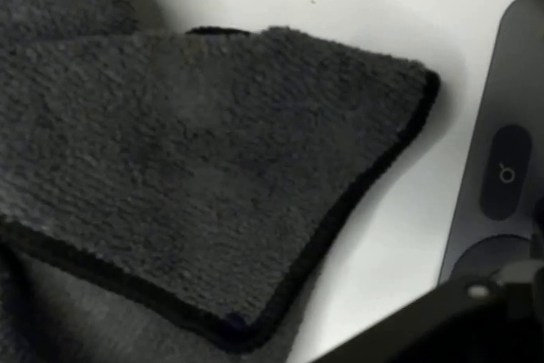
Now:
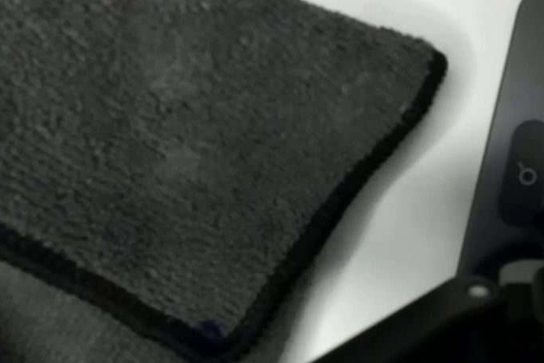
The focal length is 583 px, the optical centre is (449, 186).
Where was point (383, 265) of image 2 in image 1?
[384, 255]
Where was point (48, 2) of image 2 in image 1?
[88, 47]
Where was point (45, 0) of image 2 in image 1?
[85, 45]
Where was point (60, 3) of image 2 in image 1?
[98, 47]
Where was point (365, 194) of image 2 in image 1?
[367, 193]
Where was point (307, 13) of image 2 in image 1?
[313, 50]
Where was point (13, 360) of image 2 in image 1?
[73, 346]
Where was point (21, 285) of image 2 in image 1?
[76, 285]
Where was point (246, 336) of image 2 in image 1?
[267, 325]
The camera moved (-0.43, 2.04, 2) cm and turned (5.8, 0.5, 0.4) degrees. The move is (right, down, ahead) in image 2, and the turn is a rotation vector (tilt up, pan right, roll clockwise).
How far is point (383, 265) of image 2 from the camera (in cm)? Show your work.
Match in image 1: (384, 255)
Lens distortion: small
Without the rotation = (384, 255) rotated by (-5.8, -0.5, -0.4) degrees = (378, 316)
Parallax in y = 316 - 265 = 51 px
Pixels from centre = 316 - 186 = 130 px
Depth = (focal length * move down - pixels from centre * move ahead) / parallax = (583 * 2.04 - 130 * 2) / 51 = (1189.32 - 260) / 51 = 929.32 / 51 = 18.2 cm
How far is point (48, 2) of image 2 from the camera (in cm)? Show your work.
Match in image 1: (88, 47)
Lens distortion: small
Without the rotation = (88, 47) rotated by (-5.8, -0.5, -0.4) degrees = (87, 110)
Parallax in y = 110 - 2 = 108 px
Pixels from centre = 110 - 186 = -76 px
Depth = (focal length * move down - pixels from centre * move ahead) / parallax = (583 * 2.04 - (-76) * 2) / 108 = (1189.32 - (-152)) / 108 = 1341.32 / 108 = 12.4 cm
